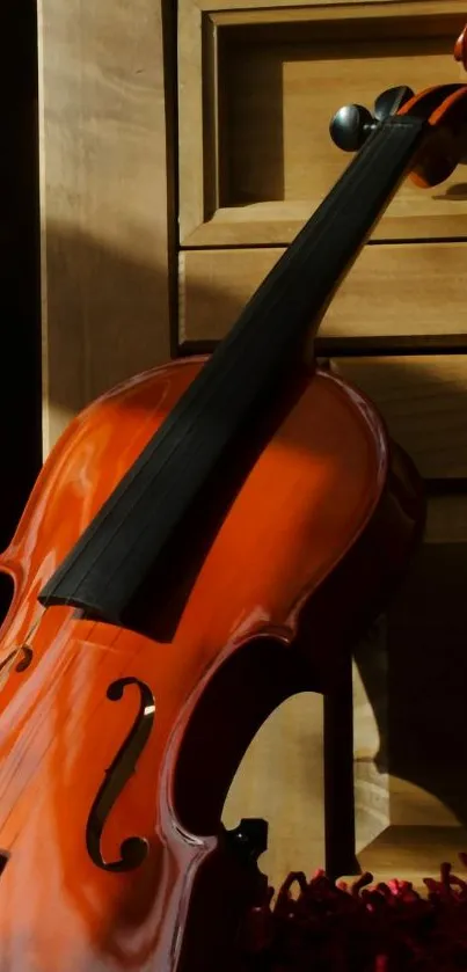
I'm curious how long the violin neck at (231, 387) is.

10.2 in.

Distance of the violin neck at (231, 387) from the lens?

29.5 in.

